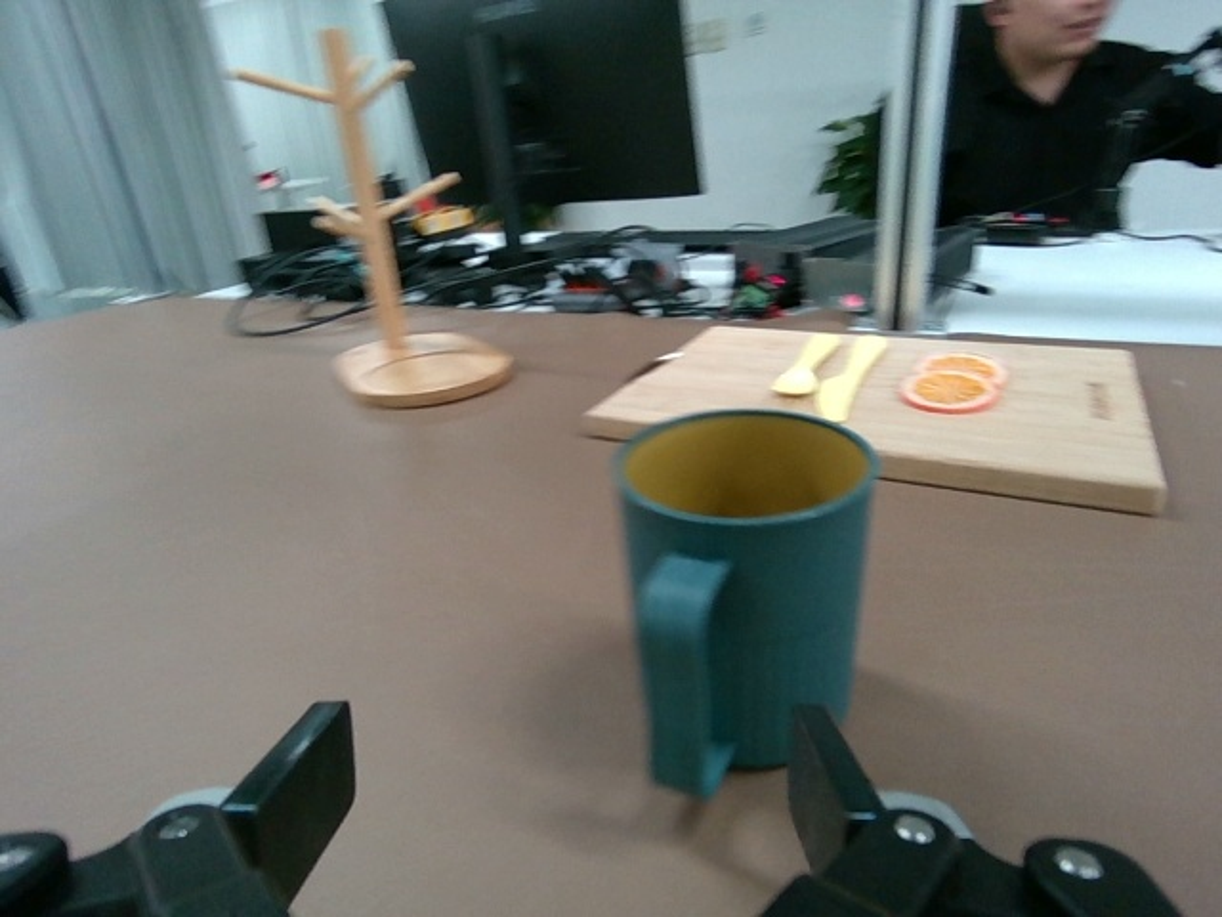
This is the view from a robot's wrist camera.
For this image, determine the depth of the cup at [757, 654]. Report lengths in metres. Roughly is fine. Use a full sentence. Looking through the camera, the cup at [757, 654] is about 0.22 m away.
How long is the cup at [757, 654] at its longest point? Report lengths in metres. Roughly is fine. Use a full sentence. The maximum extent of the cup at [757, 654] is roughly 0.12 m.
